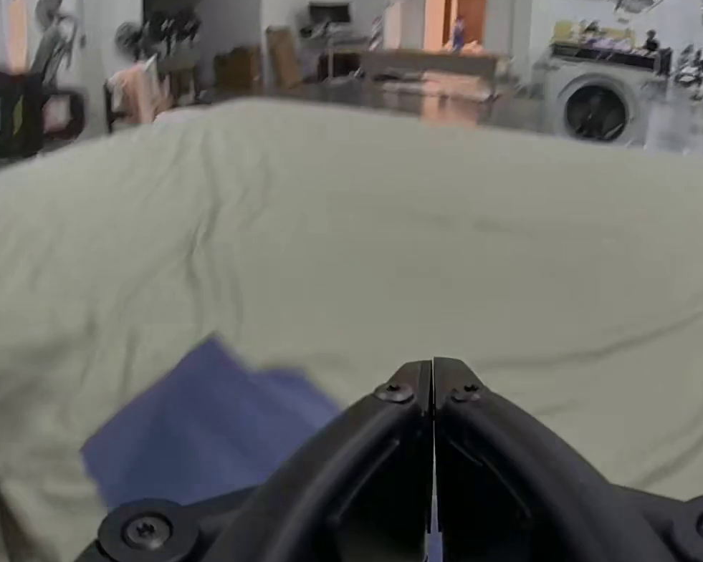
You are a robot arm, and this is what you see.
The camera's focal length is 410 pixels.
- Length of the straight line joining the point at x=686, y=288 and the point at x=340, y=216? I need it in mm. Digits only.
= 443
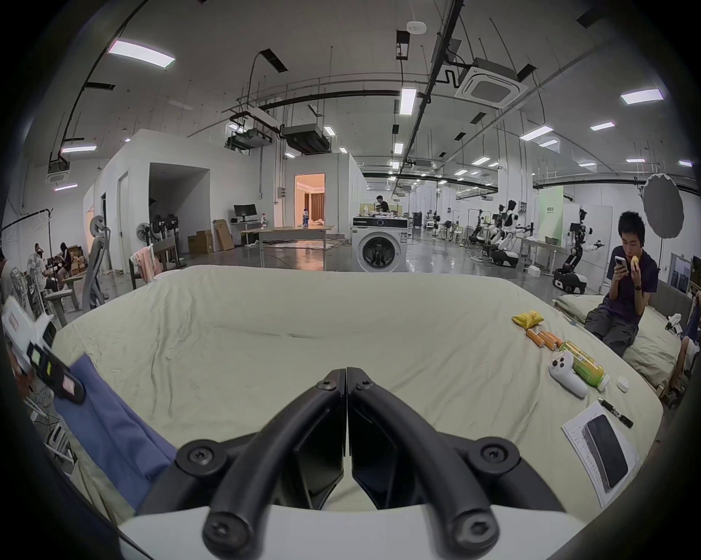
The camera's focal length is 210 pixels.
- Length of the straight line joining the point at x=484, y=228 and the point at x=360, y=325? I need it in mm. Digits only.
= 8212
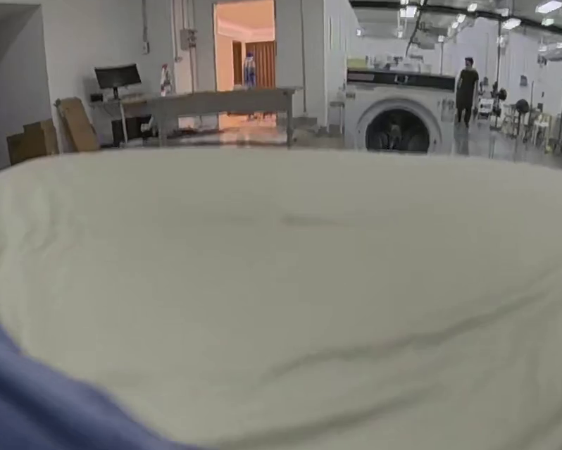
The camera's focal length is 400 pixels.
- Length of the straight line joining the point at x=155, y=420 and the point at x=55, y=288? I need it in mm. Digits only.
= 207
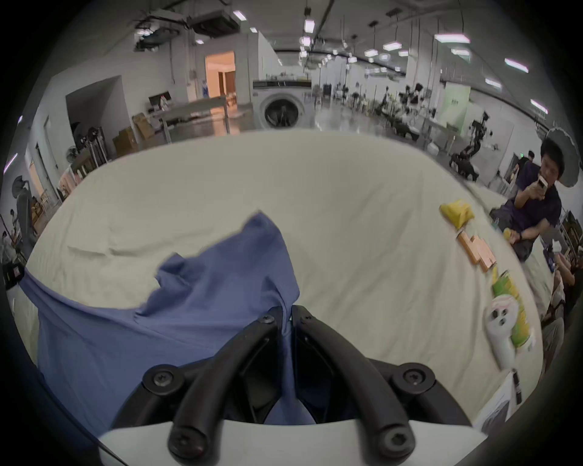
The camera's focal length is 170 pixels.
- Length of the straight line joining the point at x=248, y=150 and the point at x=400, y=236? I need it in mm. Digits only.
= 434
